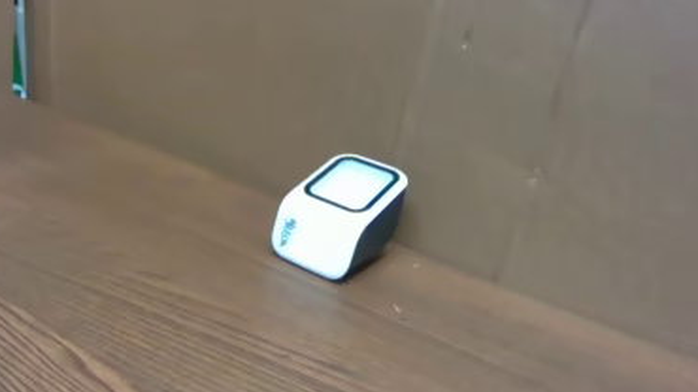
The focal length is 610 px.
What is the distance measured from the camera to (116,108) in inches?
36.34

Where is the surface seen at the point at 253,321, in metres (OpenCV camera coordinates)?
(-0.076, 0.100, 0.478)

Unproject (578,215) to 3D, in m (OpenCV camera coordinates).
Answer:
(0.216, 0.020, 0.597)

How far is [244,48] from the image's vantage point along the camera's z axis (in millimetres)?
764

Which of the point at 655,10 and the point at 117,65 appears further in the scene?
the point at 117,65

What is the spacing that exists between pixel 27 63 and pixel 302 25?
2.023 feet

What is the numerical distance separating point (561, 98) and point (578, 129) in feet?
0.10

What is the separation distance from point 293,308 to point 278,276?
0.190 feet

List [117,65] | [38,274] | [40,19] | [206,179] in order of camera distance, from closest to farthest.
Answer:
[38,274], [206,179], [117,65], [40,19]

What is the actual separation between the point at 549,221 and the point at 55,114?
72.7cm

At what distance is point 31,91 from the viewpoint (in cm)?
106.0

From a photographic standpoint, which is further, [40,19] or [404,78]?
[40,19]

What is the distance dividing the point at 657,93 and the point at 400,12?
0.830 feet

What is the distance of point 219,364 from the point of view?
1.363 ft

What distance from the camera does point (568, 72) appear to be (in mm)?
580

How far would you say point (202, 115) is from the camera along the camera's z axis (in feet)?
2.69

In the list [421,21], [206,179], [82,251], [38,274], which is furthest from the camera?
[206,179]

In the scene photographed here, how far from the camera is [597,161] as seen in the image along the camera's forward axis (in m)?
0.58

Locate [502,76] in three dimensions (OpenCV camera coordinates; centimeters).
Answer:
(14.5, -11.3, 61.0)

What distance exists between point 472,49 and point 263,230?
279 mm

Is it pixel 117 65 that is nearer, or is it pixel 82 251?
pixel 82 251

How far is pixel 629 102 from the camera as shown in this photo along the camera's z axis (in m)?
0.56

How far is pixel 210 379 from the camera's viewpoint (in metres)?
0.40
